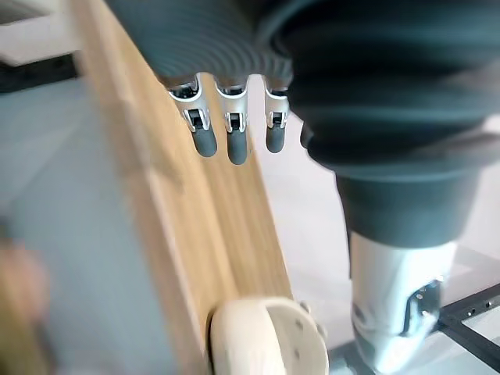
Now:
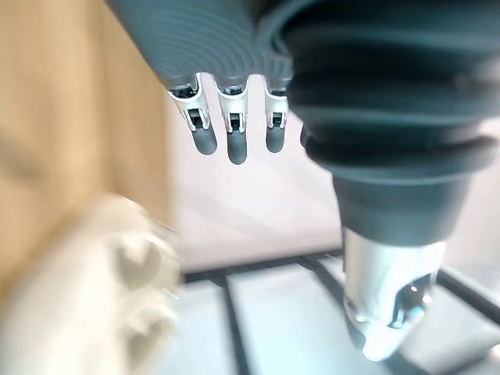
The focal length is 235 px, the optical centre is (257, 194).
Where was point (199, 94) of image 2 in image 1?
on the gripper
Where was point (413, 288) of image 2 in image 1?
on the gripper
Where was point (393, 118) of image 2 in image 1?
on the gripper
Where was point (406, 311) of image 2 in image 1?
on the gripper
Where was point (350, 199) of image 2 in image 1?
on the gripper
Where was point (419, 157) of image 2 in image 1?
on the gripper
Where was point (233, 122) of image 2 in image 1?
on the gripper
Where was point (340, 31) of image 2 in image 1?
on the gripper
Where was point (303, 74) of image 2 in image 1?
on the gripper
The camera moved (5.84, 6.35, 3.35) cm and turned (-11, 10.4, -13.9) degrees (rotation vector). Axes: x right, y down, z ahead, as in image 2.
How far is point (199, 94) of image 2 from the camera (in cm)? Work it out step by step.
In image 1: it moves with the camera, so can't triangulate
Depth ≈ 13.0 cm
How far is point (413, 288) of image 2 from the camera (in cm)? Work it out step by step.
In image 1: it moves with the camera, so can't triangulate
Depth ≈ 6.1 cm
